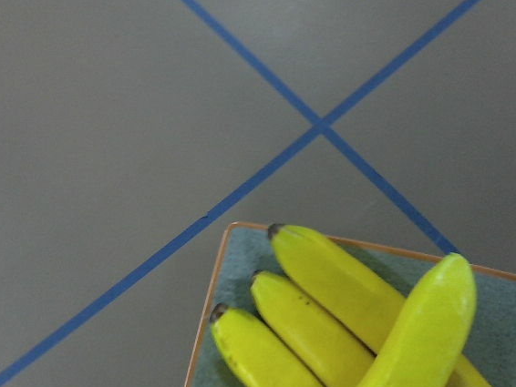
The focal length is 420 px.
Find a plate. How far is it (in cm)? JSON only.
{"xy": [501, 344], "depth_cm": 31.4}
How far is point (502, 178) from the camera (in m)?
0.37
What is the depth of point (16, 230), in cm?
38.6
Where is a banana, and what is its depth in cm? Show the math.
Pixel: (281, 382)
Edges: (244, 384), (286, 347)
Apparent span = √((286 - 244)² + (384 - 347)²) = 56 px
Actual span ≈ 3.8 cm
Depth = focal length · actual span / apparent span = 420 · 3.8 / 56 = 28.5 cm
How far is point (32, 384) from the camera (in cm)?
35.1
